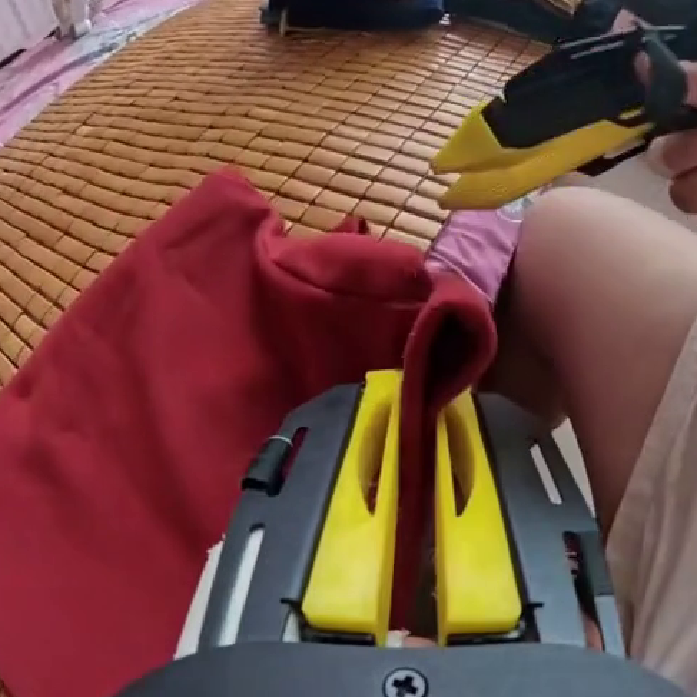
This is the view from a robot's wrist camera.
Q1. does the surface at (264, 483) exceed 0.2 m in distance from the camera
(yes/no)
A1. No.

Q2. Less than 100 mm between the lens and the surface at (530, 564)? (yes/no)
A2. Yes.

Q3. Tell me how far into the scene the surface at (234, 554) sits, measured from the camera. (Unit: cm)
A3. 7.0 cm.

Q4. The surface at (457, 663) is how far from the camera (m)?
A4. 0.044 m.

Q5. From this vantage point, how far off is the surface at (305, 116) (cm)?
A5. 44.0 cm.

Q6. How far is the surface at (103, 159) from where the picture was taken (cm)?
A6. 47.4 cm.

